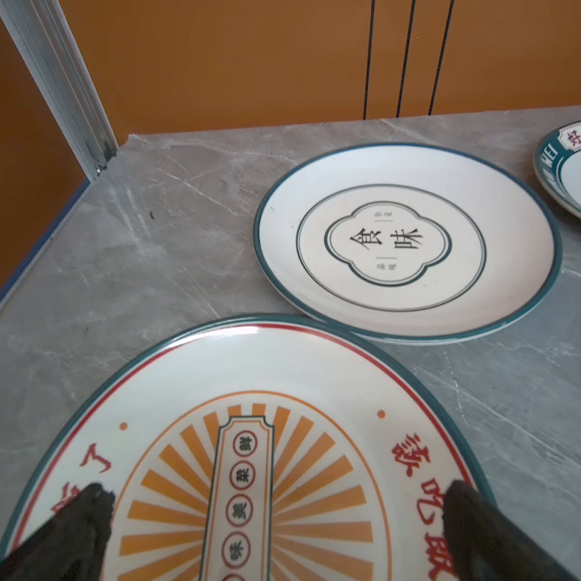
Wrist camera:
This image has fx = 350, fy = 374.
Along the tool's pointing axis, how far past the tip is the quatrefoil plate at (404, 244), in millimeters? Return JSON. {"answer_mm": 184}
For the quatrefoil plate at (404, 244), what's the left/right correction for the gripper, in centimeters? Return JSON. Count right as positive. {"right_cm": 9.7}
